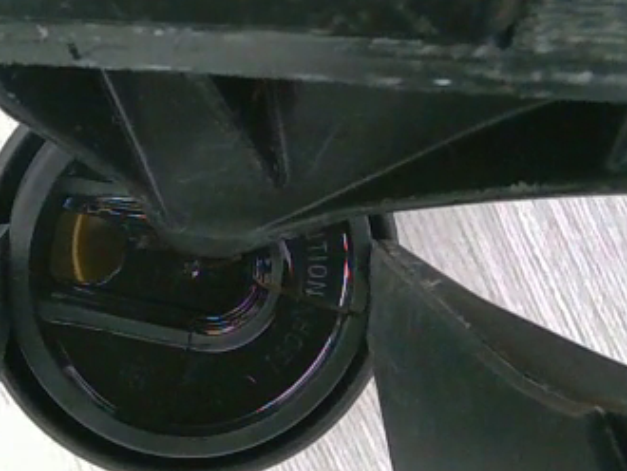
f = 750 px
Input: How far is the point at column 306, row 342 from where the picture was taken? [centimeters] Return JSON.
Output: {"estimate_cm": 15.3}
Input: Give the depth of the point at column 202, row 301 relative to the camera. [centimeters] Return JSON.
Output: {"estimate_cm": 14.8}
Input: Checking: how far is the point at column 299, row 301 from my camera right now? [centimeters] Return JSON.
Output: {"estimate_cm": 15.2}
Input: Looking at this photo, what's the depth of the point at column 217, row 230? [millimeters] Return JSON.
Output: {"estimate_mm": 120}
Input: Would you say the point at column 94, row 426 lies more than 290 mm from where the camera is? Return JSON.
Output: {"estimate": false}
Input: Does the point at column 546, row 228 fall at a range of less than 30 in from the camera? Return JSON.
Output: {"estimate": true}
